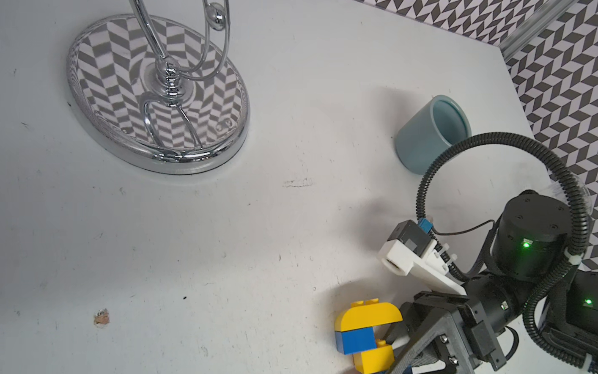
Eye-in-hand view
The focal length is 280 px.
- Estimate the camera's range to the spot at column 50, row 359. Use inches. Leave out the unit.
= 7.8
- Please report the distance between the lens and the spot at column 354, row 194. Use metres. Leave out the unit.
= 0.358
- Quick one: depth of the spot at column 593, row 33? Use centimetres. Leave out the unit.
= 58.7
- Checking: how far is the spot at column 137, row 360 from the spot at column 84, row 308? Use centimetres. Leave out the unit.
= 5.3
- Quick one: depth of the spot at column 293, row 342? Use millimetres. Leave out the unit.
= 260
